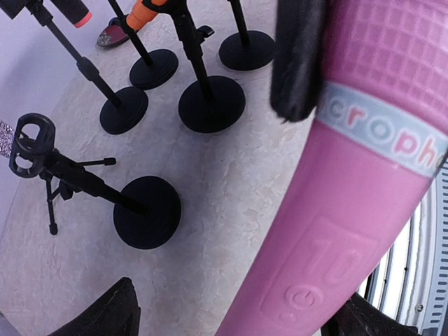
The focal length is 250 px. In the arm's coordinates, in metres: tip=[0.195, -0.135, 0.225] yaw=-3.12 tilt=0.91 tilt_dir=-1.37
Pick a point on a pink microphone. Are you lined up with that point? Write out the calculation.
Pink microphone: pixel (336, 210)
Spot straight below the gripper: (268, 279)
Offset right in the picture ≈ 0.035 m
Offset up in the picture ≈ 0.017 m
Picture right, in the arm's axes = (cos(yaw), sin(yaw)) = (cos(-3.12), sin(-3.12)) = (-1.000, -0.022)
Picture up, in the arm's axes = (-sin(yaw), cos(yaw)) = (0.022, -1.000)
Move = offset right × picture right + offset up × picture up = 0.035 × (-1.000, -0.022) + 0.017 × (0.022, -1.000) = (-0.035, -0.018) m
New position = tip + move = (0.195, -0.135) + (-0.035, -0.018) = (0.160, -0.153) m
Distance to move = √((-0.035)² + (-0.018)²) = 0.039 m
Lined up (within 0.02 m)? 0.039 ≥ 0.02, so no
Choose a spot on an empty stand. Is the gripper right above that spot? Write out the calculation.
Empty stand: pixel (85, 183)
Spot straight below the gripper: (268, 279)
Offset right in the picture ≈ -0.161 m
Offset up in the picture ≈ 0.089 m
Picture right, in the arm's axes = (cos(yaw), sin(yaw)) = (cos(-3.12), sin(-3.12)) = (-1.000, -0.022)
Picture up, in the arm's axes = (-sin(yaw), cos(yaw)) = (0.022, -1.000)
Move = offset right × picture right + offset up × picture up = -0.161 × (-1.000, -0.022) + 0.089 × (0.022, -1.000) = (0.163, -0.085) m
New position = tip + move = (0.195, -0.135) + (0.163, -0.085) = (0.358, -0.220) m
Distance to move = √(0.163² + (-0.085)²) = 0.184 m
Lined up (within 0.02 m)? 0.184 ≥ 0.02, so no
